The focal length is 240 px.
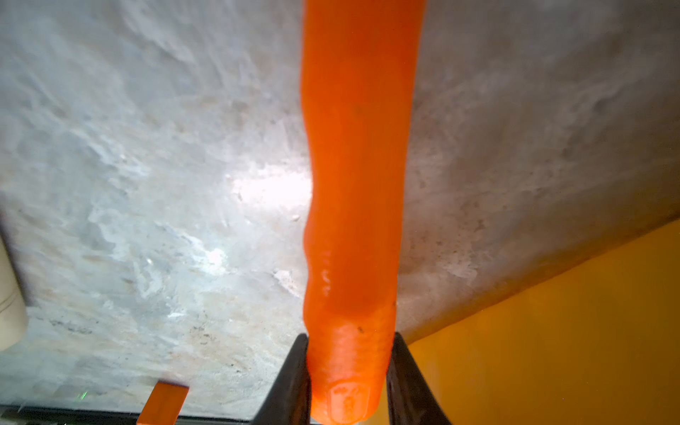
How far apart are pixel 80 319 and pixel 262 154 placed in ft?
0.58

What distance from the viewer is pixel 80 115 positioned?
6.4 centimetres

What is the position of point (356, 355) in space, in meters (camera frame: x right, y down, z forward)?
(0.003, 0.038, 0.066)

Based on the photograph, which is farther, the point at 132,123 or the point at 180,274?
the point at 180,274

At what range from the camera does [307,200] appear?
0.260 feet

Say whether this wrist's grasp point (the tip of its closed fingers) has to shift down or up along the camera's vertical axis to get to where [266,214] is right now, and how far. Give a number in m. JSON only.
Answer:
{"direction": "up", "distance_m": 0.049}

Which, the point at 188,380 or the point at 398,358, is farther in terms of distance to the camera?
the point at 188,380

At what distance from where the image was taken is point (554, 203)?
0.08 meters

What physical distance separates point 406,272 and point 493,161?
53 millimetres

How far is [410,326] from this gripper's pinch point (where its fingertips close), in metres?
0.05

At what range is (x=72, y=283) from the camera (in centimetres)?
12.0

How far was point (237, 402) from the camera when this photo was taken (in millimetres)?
266

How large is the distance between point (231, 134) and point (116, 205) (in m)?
0.06

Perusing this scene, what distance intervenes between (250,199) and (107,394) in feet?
1.20

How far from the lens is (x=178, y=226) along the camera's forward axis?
0.09 m

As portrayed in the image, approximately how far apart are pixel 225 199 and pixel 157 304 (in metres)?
0.10

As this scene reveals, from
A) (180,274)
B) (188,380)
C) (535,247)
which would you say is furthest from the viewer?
(188,380)

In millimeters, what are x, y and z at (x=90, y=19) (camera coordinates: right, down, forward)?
(-55, -38, 51)

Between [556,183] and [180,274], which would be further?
[180,274]

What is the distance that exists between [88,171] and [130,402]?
36.9 centimetres

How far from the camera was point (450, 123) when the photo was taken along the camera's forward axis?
61mm

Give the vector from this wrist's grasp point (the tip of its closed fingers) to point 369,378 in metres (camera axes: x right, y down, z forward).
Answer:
(0.006, -0.003, -0.024)

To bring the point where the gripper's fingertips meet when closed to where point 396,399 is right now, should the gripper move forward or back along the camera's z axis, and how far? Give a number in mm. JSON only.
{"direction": "back", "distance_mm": 22}

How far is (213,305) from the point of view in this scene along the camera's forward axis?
0.422 feet

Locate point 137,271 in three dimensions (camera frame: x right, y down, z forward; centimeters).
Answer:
(-9.7, 2.7, 11.0)

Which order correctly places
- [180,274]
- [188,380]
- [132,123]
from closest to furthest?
[132,123]
[180,274]
[188,380]

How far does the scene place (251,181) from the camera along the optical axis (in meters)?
0.07
